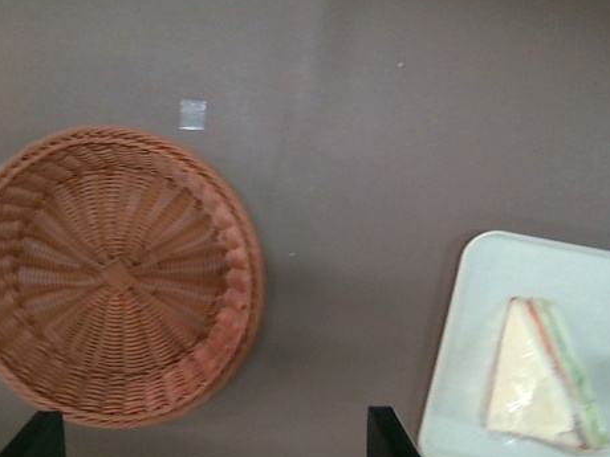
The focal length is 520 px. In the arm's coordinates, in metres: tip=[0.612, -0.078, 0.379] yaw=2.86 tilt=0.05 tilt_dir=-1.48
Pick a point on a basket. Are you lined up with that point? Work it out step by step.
Basket: pixel (112, 266)
Spot straight below the gripper: (241, 241)
Gap right in the image: about -0.136 m
Gap up in the image: about -0.031 m
Image right, in the arm's axes = (cos(yaw), sin(yaw)) = (cos(2.86), sin(2.86)) = (-0.961, 0.278)
Image up, in the arm's axes = (-sin(yaw), cos(yaw)) = (-0.278, -0.961)
Move = gap right * image right + gap up * image up = -0.136 * (-0.961, 0.278) + (-0.031) * (-0.278, -0.961) = (0.139, -0.008) m
Goal = tip + move = (0.612, -0.078) + (0.139, -0.008) = (0.751, -0.086) m
Distance to move = sqrt(0.139^2 + (-0.008)^2) = 0.139 m
Lined up (within 0.02 m)? 0.139 >= 0.02, so no
